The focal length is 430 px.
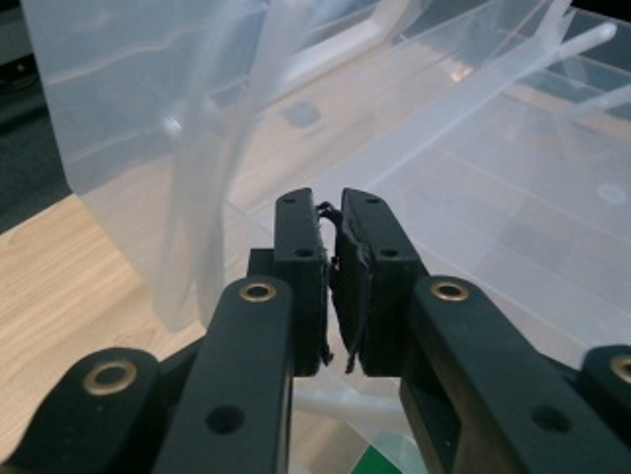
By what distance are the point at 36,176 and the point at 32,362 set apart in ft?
4.576

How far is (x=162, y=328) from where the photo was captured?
31.3cm

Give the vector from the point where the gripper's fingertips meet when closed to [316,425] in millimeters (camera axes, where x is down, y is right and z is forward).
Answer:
(118, -5, 161)

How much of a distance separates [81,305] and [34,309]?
3.6 centimetres

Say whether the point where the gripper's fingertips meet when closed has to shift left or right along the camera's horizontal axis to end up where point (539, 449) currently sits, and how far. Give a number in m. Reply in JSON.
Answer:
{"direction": "right", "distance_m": 0.019}

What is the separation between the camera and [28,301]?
0.323 metres

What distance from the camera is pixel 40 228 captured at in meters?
0.375

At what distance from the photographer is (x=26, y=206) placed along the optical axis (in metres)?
1.326

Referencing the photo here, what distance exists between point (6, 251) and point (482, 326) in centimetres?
40.9

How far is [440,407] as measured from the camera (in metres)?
0.075

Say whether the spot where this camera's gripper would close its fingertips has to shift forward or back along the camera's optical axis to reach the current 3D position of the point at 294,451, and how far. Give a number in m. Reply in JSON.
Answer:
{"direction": "forward", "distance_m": 0.149}

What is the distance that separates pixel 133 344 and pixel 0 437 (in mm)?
92

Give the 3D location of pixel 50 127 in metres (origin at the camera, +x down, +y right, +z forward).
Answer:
(-0.425, -1.031, 1.611)

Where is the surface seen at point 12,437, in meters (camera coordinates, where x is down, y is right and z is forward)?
(0.125, -0.188, 0.256)

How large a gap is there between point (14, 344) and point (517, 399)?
13.74 inches

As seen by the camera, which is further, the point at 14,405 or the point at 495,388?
the point at 14,405

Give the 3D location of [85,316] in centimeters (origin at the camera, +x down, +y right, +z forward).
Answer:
(6.0, -17.4, 31.6)

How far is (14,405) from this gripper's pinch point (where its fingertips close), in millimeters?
277

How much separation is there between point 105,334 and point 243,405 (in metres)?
0.299

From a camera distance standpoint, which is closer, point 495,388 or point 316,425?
point 495,388

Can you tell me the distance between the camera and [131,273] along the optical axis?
1.131 feet

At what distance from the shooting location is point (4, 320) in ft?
1.015

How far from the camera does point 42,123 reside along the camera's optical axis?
1628mm

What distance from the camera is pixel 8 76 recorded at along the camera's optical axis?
1.784 meters
